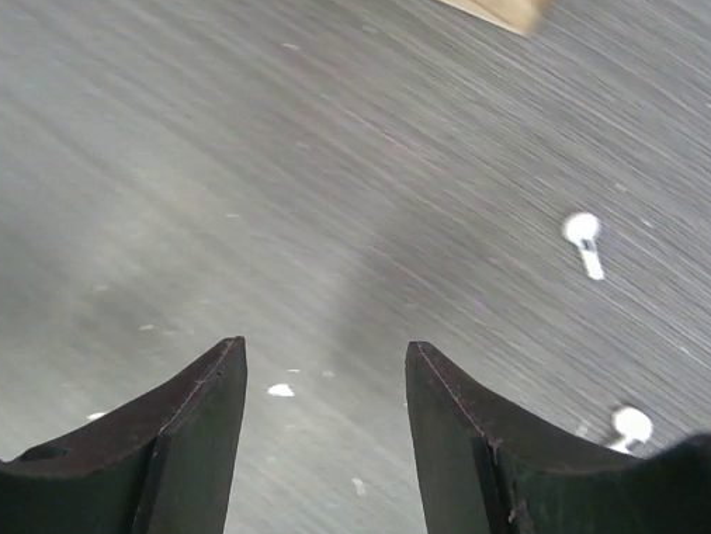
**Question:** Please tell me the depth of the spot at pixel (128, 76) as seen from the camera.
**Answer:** 0.306m.

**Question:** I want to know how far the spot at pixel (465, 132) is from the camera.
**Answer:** 0.288m.

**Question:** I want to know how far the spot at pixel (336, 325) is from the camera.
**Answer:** 0.290m.

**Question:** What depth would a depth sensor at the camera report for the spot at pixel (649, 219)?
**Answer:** 0.278m.

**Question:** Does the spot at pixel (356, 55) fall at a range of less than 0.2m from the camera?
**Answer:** No.

